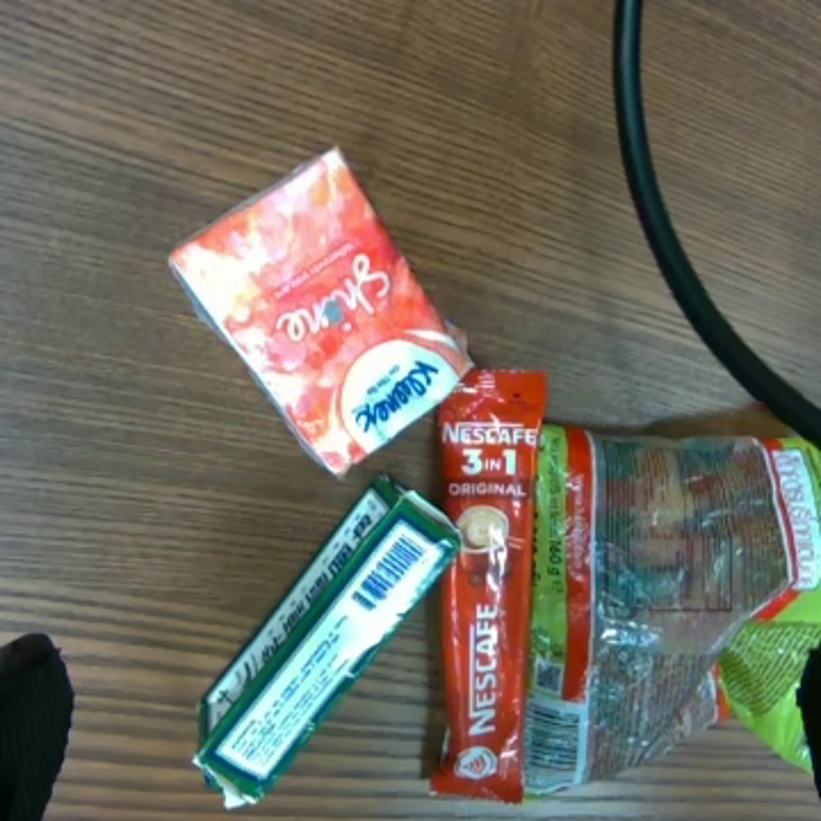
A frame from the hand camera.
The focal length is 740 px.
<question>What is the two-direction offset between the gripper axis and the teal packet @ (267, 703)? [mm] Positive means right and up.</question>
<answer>[-48, -92]</answer>
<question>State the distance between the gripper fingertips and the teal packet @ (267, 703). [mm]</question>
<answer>131</answer>
